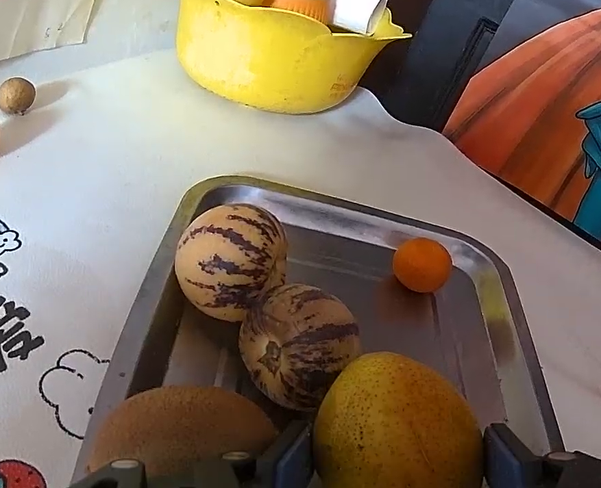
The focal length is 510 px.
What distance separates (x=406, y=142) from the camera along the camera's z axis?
47.0 centimetres

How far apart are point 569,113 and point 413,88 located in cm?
23.3

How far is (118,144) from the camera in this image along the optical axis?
12.83 inches

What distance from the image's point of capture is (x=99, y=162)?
305mm

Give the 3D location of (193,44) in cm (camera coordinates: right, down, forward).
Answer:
(-9.1, -16.1, 38.2)

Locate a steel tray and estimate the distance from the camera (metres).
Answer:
(504, 309), 0.277 metres

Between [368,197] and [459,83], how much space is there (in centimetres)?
42.2

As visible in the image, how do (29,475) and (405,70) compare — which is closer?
(29,475)

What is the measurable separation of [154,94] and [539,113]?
20.92 inches

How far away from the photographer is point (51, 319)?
8.10 inches

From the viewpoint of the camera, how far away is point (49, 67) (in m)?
0.37

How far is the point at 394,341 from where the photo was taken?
0.832 feet

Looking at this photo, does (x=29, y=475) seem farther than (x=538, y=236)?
No

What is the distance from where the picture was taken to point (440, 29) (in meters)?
0.67

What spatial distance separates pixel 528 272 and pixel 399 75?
1.498 ft

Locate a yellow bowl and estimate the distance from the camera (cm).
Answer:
[271,49], 35.7 cm

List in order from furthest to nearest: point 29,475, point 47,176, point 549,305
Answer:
point 549,305 > point 47,176 > point 29,475

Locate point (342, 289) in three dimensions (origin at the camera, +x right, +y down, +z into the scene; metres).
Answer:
(0.023, 0.025, 0.275)

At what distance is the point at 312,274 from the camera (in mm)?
277

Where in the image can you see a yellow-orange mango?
(399, 453)

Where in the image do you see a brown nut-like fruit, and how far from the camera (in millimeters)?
(15, 95), 307 millimeters
